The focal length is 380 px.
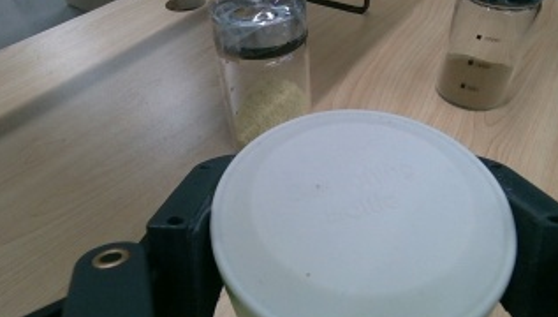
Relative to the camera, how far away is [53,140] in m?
0.361

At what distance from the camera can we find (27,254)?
0.894 ft

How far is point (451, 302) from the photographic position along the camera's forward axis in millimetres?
62

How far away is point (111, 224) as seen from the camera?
0.940ft

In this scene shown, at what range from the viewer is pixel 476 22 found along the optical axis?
12.37 inches

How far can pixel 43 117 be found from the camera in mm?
389

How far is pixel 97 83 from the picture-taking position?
1.400 feet

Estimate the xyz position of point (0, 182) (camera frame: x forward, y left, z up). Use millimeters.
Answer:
(327, 226, -19)

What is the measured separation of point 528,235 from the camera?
0.071 meters

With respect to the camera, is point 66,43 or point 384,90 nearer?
point 384,90

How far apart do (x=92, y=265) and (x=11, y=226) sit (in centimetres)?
27.9

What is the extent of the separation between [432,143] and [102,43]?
1.629 feet

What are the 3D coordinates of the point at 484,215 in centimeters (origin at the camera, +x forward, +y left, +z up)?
(7.4, -4.1, -1.2)

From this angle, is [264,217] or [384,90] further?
[384,90]

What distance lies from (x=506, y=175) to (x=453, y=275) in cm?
3.6

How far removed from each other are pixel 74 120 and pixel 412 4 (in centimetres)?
44.8

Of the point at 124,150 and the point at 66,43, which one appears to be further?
the point at 66,43

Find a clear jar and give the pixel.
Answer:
(270, 90)
